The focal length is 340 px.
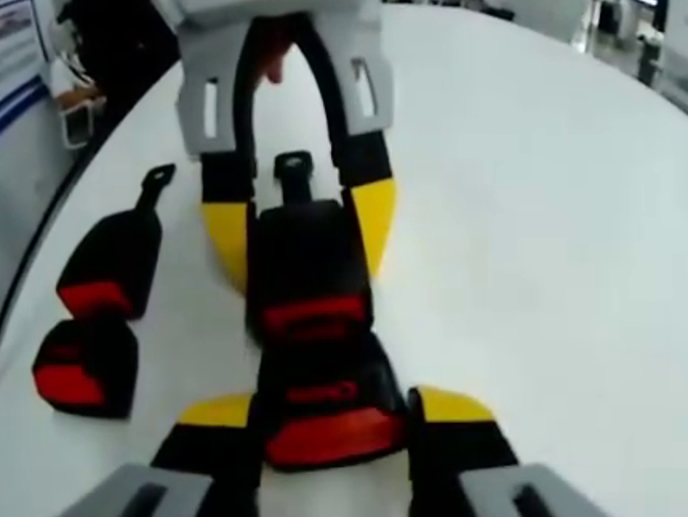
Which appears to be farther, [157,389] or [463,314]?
[463,314]

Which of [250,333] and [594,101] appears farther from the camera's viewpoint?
[594,101]

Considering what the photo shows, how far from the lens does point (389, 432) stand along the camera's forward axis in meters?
0.097

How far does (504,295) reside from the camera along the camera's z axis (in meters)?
0.161

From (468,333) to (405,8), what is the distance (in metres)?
1.294

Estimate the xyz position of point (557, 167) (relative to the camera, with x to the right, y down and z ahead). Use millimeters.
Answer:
(187, -77, 244)

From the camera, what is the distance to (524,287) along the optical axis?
0.164 metres

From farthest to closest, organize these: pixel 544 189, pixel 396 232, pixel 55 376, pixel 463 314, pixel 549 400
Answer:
pixel 544 189 > pixel 396 232 > pixel 463 314 > pixel 549 400 > pixel 55 376

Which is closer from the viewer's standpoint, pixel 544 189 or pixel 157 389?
pixel 157 389

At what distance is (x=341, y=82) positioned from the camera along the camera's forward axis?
129 mm

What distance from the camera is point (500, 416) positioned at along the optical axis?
0.119 meters

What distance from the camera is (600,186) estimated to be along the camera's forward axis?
227 millimetres

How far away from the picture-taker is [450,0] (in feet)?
12.897

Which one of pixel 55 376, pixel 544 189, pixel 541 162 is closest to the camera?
pixel 55 376

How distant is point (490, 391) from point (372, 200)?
0.099 meters

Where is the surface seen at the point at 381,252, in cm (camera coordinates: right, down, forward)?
(1.8, -0.3, 15.9)

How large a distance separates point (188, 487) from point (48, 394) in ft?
0.354

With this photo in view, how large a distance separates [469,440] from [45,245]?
307mm

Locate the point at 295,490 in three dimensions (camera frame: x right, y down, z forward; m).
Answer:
(-0.016, 0.086, 0.103)

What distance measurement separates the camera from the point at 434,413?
8.9cm

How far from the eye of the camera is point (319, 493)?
103 mm

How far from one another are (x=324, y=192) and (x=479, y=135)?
164 mm

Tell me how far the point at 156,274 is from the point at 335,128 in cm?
13.1
